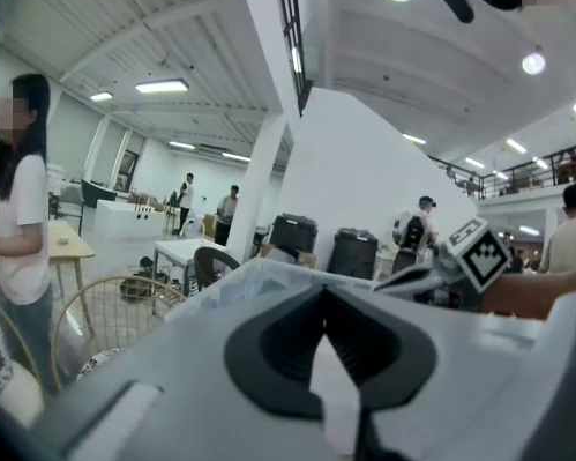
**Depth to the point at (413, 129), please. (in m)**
5.32 m.

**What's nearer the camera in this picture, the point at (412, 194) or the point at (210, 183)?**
The point at (412, 194).

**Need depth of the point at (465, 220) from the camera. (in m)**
2.47 m.

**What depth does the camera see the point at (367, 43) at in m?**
2.72 m.

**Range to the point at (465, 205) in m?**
2.46 m.

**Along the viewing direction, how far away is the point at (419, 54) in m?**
2.31 m.

